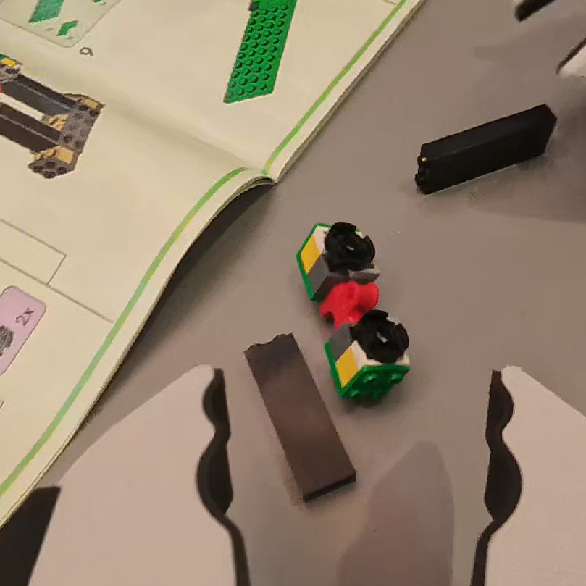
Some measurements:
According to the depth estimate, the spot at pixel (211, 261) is 206 millimetres from the camera.
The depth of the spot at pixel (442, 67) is 249 millimetres.
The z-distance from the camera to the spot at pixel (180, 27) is 266 millimetres.
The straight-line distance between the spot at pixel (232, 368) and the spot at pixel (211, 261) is 40 millimetres.
